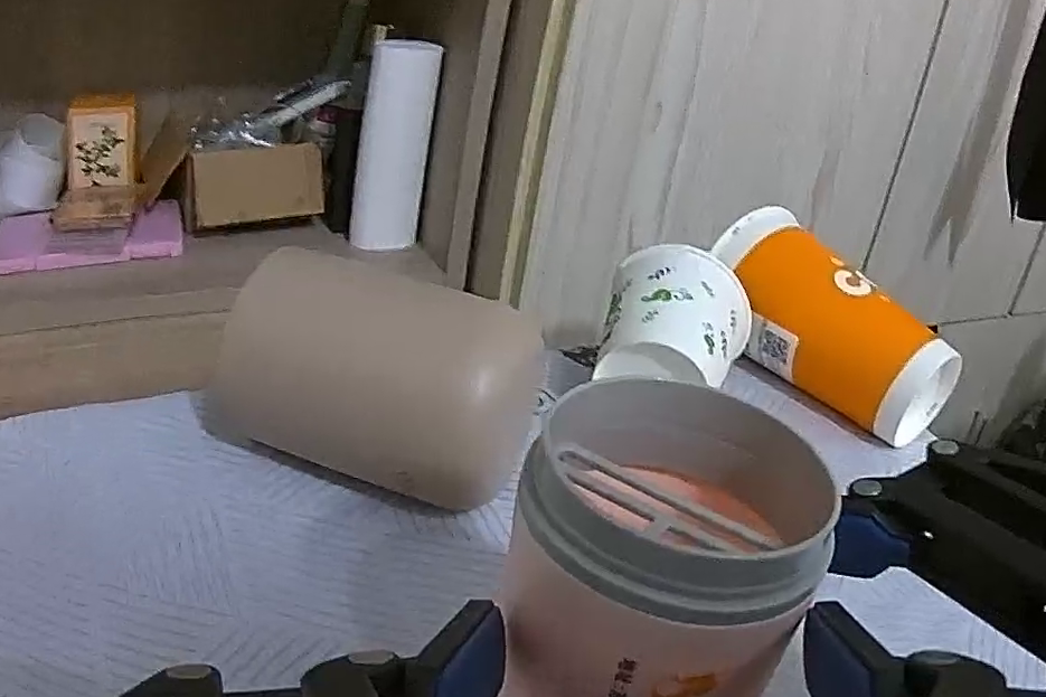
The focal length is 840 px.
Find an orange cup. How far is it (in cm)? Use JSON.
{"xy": [831, 330], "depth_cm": 42.1}
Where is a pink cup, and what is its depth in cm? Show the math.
Location: (632, 653)
Endpoints: (515, 522), (810, 603)
Size in the image = sqrt((810 - 515)^2 + (603 - 522)^2) = 306 px
Physical size: about 5.4 cm
Depth = focal length * physical size / size in the image = 840 * 5.4 / 306 = 14.8 cm
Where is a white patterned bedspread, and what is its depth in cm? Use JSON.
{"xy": [73, 553], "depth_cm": 23.2}
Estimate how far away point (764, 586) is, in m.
0.14
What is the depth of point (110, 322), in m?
0.52
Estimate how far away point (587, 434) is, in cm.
16.2
